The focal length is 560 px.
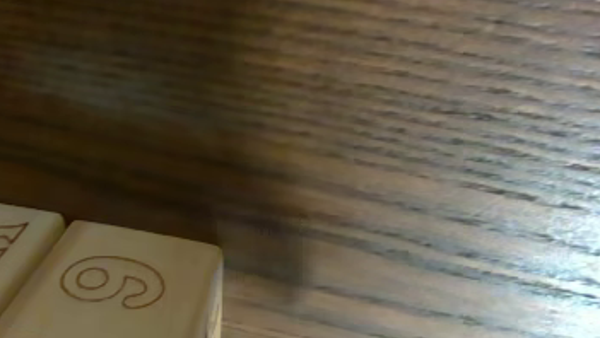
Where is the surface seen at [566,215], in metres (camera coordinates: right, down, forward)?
(0.042, 0.008, 0.092)

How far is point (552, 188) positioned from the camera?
0.295ft

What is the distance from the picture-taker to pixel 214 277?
9.8cm

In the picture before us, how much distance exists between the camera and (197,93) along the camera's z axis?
0.088 meters

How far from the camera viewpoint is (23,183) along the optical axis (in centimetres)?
10.3

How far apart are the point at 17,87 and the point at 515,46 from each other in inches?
3.10

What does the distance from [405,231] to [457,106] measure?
0.024 m

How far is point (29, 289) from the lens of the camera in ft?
0.285

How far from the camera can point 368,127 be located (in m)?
0.088

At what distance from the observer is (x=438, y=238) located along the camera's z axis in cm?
9.7

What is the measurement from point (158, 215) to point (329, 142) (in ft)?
0.119

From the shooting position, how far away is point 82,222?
0.103 m

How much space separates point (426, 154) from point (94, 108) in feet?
0.181

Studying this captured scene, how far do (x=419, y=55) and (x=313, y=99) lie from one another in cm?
1.7

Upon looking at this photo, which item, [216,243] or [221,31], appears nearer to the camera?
[221,31]

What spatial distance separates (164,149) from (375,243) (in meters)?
0.040

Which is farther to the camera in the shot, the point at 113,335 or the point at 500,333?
the point at 500,333

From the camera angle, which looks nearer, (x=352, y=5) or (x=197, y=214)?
(x=352, y=5)

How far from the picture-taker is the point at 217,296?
105 millimetres

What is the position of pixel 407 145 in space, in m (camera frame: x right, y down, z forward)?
(0.016, -0.004, 0.089)

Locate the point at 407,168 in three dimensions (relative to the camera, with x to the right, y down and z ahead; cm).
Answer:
(1.7, 0.0, 9.1)
